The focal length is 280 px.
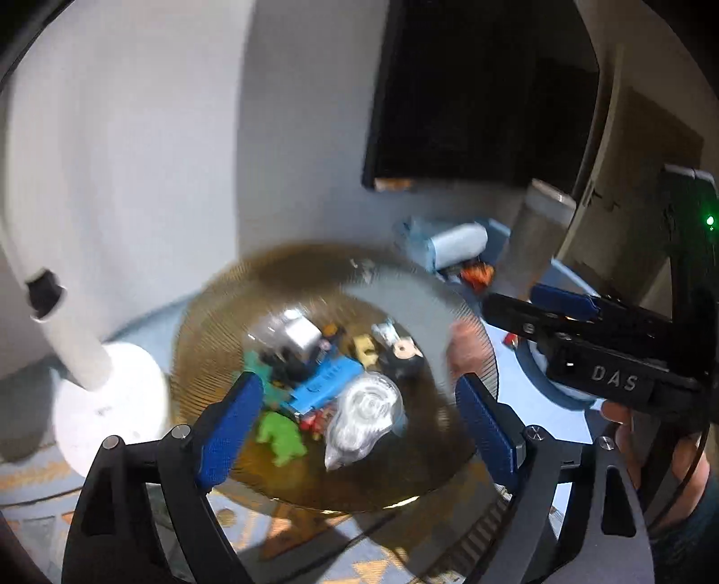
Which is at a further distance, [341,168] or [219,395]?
[341,168]

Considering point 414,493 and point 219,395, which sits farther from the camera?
point 219,395

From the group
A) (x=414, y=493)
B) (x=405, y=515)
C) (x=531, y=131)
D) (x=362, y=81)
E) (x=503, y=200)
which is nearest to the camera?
(x=414, y=493)

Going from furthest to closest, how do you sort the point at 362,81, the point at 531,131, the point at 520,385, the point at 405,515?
1. the point at 531,131
2. the point at 520,385
3. the point at 362,81
4. the point at 405,515

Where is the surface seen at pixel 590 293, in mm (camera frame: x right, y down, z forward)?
(381, -11, 331)

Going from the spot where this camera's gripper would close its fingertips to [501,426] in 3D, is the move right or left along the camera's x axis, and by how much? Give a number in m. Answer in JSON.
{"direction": "right", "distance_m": 0.047}

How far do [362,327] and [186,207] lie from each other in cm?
23.3

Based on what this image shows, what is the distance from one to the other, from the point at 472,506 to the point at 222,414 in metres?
0.220

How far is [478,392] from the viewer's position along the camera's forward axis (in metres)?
0.095

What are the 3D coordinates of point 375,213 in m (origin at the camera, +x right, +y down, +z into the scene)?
(0.028, -0.127, 0.392)

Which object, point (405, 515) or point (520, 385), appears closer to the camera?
point (405, 515)

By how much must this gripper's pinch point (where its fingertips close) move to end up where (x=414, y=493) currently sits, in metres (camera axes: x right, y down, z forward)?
(0.036, 0.083, 0.005)

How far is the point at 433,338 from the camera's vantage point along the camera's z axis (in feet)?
0.962

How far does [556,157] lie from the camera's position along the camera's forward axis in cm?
41.8

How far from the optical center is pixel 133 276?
223 millimetres

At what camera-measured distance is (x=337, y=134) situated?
277 mm

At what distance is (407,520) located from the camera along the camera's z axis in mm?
164

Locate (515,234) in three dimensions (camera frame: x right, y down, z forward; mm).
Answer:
(203, -84, 305)

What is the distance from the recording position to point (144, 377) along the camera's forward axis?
19.9cm

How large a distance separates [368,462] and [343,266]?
21.3 cm

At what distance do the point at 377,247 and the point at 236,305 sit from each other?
255mm

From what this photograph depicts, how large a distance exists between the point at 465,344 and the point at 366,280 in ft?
0.461

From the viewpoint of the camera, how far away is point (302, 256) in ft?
0.977

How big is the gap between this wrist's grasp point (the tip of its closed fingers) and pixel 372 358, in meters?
0.136

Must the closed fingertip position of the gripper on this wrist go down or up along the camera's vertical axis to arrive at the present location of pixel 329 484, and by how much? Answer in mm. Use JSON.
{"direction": "down", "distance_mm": 92}

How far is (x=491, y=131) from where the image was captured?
0.261m

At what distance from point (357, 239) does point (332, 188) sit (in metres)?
0.099
